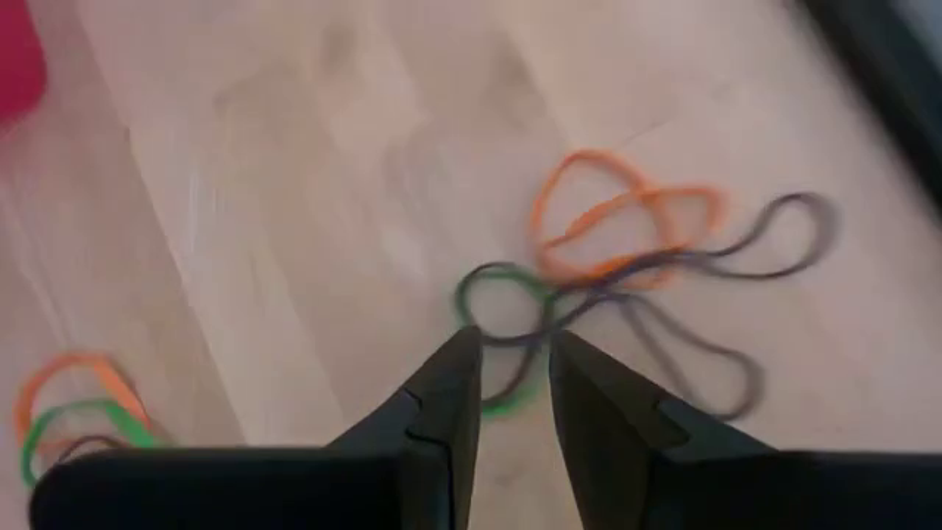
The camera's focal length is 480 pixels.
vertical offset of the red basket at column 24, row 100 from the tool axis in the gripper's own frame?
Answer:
5.1 centimeters up.
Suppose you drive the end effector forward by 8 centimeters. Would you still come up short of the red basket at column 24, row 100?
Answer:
Yes
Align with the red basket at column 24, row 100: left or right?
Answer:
Left.
